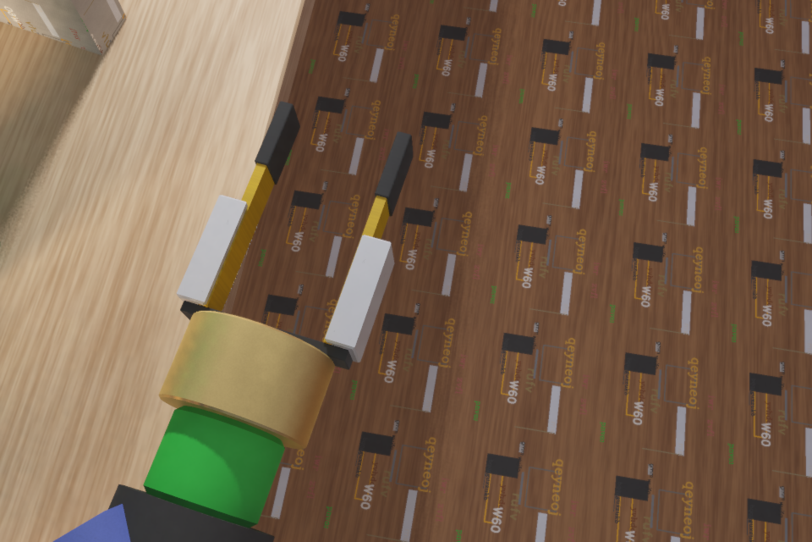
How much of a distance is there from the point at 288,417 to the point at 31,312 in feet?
0.747

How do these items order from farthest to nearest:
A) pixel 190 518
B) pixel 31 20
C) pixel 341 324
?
pixel 31 20 > pixel 341 324 > pixel 190 518

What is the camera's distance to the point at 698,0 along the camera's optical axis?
1757 millimetres

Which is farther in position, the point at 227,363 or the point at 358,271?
the point at 358,271

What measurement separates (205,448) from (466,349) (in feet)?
3.654

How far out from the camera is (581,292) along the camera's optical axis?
1507mm

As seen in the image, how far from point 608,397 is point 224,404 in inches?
45.64

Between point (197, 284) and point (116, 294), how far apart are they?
0.128 m

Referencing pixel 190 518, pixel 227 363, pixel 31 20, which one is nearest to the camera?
pixel 190 518

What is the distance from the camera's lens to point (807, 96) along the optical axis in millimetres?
1664

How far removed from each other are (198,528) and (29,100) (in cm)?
36.4

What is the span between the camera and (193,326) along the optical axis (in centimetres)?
39.8

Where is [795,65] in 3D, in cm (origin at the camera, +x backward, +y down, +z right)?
(-169.2, -42.3, 80.4)

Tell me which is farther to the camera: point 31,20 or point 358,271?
point 31,20

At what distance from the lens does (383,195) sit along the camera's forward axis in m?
0.433

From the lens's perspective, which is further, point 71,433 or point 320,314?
point 320,314

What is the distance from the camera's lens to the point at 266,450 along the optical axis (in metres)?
0.387

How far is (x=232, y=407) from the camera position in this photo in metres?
0.371

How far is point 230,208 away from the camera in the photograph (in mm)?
432

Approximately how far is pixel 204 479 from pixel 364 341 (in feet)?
0.344

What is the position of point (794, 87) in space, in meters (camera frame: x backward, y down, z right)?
(-1.672, -0.374, 0.793)

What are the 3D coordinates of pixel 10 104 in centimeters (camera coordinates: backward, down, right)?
(-57.4, -11.6, -27.7)

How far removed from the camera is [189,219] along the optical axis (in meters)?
0.539
